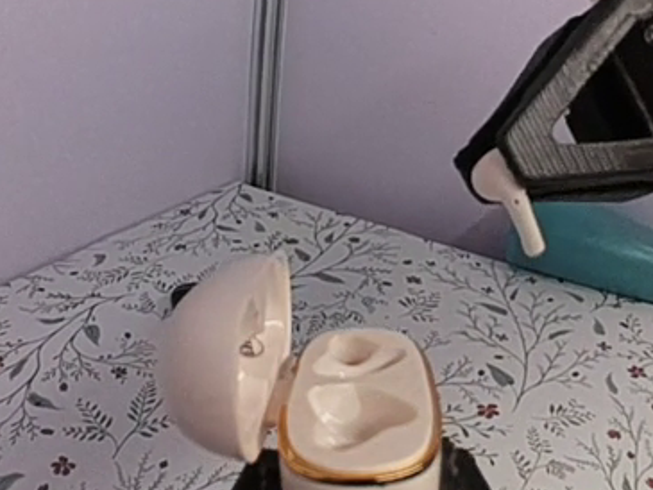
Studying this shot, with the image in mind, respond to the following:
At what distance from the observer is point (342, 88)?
77.8 centimetres

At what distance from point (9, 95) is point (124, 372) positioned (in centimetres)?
27.1

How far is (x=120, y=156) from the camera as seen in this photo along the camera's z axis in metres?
0.650

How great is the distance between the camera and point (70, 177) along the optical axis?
1.960ft

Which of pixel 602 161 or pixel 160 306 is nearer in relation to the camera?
pixel 602 161

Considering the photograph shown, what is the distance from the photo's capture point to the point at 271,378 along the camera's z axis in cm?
8.4

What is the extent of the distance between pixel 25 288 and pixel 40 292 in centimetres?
1.7

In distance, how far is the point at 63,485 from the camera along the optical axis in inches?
14.00

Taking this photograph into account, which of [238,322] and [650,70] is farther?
[650,70]

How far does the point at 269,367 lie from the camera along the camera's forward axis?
0.276ft

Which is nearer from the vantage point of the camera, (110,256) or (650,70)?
(650,70)

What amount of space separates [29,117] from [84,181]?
106mm

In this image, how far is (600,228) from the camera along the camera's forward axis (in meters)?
0.623

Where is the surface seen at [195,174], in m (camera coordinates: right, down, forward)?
(-0.170, -0.090, 0.780)

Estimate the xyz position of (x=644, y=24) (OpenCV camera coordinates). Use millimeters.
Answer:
(93, -63, 153)

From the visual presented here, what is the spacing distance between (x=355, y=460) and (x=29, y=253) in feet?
1.938

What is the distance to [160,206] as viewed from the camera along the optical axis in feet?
2.422

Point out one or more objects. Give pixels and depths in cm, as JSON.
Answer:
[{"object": "lid", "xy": [226, 353], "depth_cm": 7.4}, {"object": "charging case", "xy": [355, 451], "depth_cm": 7.4}]
